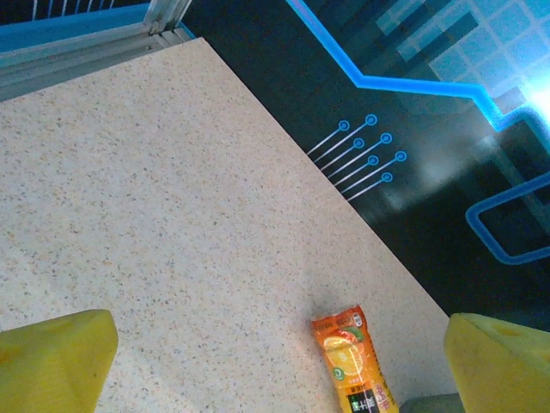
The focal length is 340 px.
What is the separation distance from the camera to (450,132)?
1.539ft

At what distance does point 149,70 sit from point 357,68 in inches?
11.21

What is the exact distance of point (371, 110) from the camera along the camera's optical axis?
49.8cm

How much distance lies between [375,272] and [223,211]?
0.294 m

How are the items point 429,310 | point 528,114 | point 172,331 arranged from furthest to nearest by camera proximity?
point 429,310
point 528,114
point 172,331

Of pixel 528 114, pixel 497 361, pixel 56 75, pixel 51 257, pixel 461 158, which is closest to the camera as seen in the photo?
pixel 497 361

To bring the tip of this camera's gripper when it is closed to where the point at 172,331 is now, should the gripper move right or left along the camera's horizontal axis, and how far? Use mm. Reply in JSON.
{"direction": "left", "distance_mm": 98}

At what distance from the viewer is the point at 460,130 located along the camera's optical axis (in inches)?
18.24

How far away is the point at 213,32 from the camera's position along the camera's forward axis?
0.530 meters

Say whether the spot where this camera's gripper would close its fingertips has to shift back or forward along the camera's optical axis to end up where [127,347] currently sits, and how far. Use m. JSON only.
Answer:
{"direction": "forward", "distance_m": 0.190}

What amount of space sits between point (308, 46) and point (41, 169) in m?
0.375

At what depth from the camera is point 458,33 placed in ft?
1.327

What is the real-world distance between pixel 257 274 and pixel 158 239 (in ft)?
0.410

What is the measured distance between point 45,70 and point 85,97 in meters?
0.046

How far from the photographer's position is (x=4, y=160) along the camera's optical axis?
28.5 centimetres

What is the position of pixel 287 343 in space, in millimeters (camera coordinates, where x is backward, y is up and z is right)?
(-388, -160, 15)

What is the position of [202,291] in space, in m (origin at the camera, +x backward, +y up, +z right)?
(-0.349, -0.089, -0.076)

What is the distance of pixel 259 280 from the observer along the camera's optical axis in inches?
15.84

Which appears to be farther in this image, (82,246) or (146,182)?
(146,182)

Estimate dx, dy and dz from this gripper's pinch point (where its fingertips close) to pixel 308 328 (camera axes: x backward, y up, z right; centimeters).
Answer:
(-32.5, -11.9, 4.1)

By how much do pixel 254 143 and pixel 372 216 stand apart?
0.251 metres

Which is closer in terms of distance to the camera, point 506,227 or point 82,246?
point 82,246

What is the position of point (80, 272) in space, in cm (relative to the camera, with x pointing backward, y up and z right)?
(-28.5, -5.7, -16.7)

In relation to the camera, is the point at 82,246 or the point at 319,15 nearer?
the point at 82,246

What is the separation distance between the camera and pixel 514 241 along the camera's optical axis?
51.7cm

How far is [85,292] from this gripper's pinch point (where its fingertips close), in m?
0.251

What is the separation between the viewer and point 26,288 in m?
0.257
